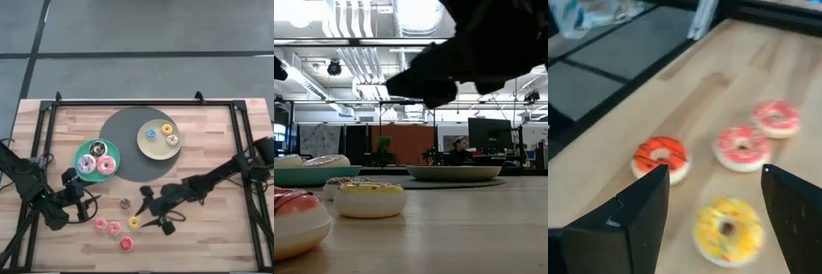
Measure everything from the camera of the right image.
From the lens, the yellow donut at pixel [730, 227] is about 172 millimetres away.
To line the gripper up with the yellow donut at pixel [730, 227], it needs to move 12 millimetres to the right.
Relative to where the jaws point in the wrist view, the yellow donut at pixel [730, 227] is 65 millimetres down.
